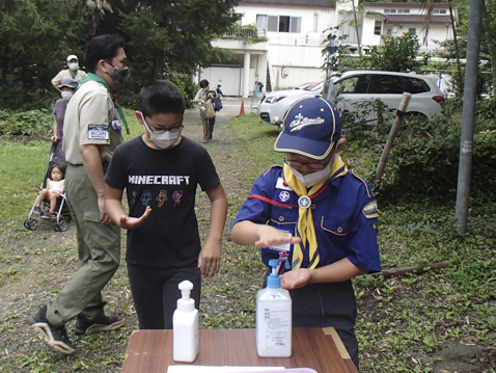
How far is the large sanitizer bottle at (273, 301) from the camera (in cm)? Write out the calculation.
Edge pixels: (273, 259), (273, 357)
Actual span: about 31.8 cm
Span in pixels = 357 - 259 = 98 px
Focal length: about 510 px
Distance = focal length * actual span / span in pixels = 510 * 31.8 / 98 = 165.5 cm
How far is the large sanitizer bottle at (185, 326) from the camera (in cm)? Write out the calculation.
Edge pixels: (185, 279), (185, 362)
Actual span: about 26.9 cm
Span in pixels = 362 - 279 = 83 px
Distance = focal length * actual span / span in pixels = 510 * 26.9 / 83 = 165.3 cm
